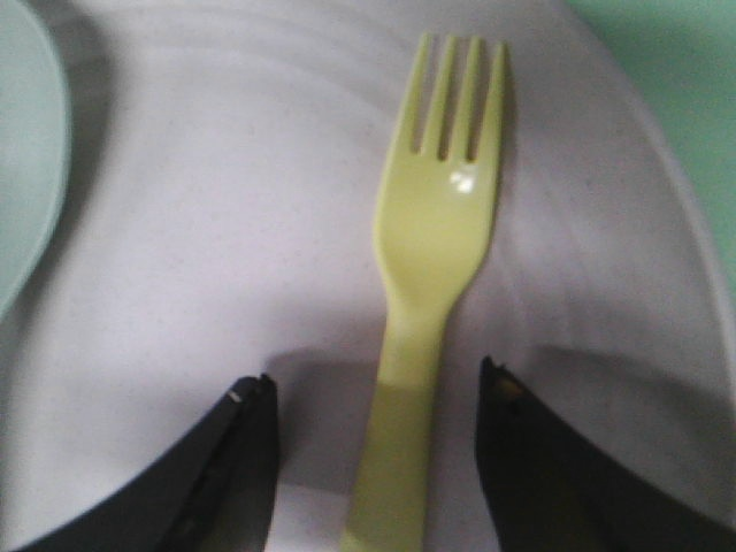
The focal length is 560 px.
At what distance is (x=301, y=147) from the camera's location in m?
0.132

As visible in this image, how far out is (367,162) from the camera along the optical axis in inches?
5.15

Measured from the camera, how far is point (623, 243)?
0.122m

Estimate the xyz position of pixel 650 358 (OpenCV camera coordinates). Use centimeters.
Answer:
(5.9, 2.0, 11.9)

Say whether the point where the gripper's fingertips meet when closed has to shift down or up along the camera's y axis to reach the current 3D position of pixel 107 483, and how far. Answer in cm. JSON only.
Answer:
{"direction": "down", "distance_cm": 2.0}

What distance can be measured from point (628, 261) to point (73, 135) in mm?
129

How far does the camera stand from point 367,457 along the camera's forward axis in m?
0.122

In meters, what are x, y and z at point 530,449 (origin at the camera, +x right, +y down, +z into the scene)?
(0.025, 0.028, 0.085)

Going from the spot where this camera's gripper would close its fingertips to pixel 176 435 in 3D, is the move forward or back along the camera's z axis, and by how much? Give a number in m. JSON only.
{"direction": "forward", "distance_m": 0.018}

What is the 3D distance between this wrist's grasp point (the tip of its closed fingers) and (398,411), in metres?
0.006

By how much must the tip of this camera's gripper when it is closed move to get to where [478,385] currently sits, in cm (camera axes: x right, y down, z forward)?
(2.1, -0.6, 0.3)

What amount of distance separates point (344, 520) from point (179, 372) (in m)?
0.052

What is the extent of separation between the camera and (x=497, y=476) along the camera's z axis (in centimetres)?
10.3

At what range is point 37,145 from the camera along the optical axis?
134mm

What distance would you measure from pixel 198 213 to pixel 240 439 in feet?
0.203

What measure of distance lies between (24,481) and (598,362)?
0.135 metres

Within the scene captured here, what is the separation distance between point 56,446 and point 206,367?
4.1 cm

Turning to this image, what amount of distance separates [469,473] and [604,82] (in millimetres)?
91

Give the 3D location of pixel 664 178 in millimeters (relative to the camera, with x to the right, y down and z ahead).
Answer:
(65, -18, 123)

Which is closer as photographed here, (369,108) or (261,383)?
(261,383)

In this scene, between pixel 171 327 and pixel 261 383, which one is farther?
pixel 171 327

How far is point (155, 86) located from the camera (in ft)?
0.436

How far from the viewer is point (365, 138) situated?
131mm

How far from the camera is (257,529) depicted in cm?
9.9
